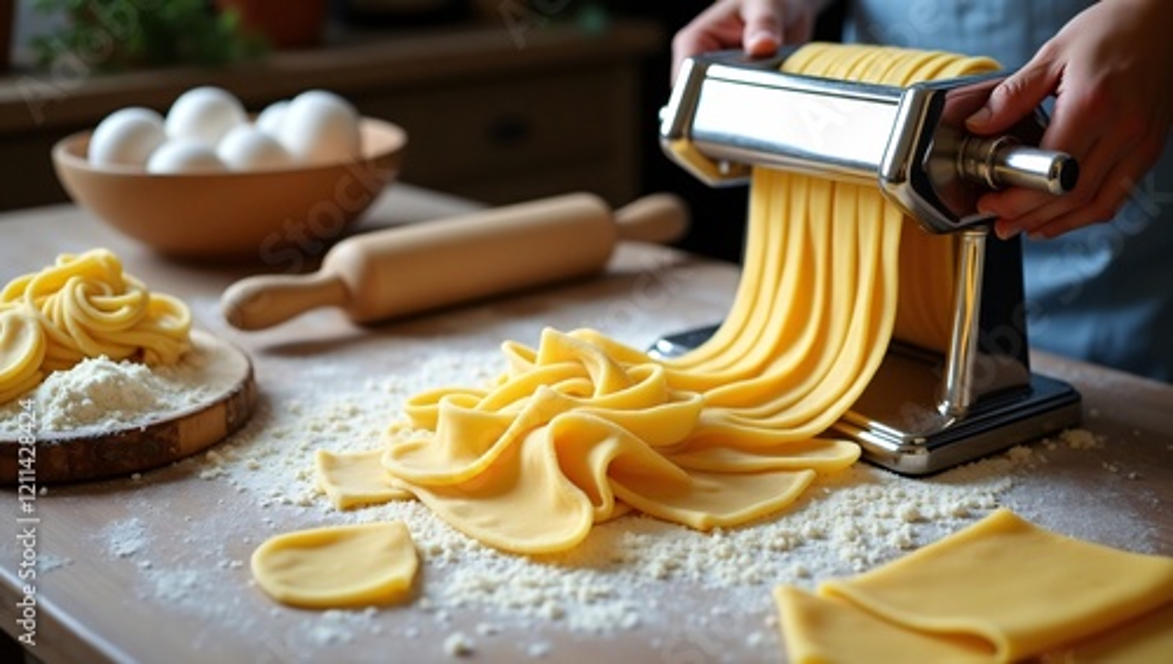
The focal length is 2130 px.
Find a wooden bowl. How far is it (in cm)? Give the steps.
Pixel: (235, 202)
Edges: (80, 202), (395, 174)
Span in pixels = √((395 - 80)² + (202 - 174)²) = 316 px
Physical span ≈ 20.7 cm
Distance = focal length × physical span / span in pixels = 2130 × 20.7 / 316 = 139.5 cm
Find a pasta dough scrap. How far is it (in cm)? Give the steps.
Pixel: (338, 566)
Edges: (254, 571), (418, 559)
Span in pixels = √((418 - 254)² + (571 - 559)²) = 164 px
Physical span ≈ 7.6 cm
Distance = focal length × physical span / span in pixels = 2130 × 7.6 / 164 = 98.7 cm
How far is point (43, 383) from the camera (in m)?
1.11
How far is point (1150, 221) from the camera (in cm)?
132.0
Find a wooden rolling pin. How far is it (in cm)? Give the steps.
Pixel: (456, 259)
Edges: (226, 310), (686, 212)
Span in pixels = √((686 - 226)² + (310 - 212)²) = 470 px
Physical span ≈ 29.6 cm
Distance = focal length × physical span / span in pixels = 2130 × 29.6 / 470 = 134.1 cm
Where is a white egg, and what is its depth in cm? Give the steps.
Pixel: (322, 127)
Edges: (287, 111), (360, 148)
Span in pixels = √((360 - 287)² + (148 - 111)²) = 82 px
Physical span ≈ 5.5 cm
Distance = focal length × physical span / span in pixels = 2130 × 5.5 / 82 = 142.9 cm
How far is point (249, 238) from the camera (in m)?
1.42
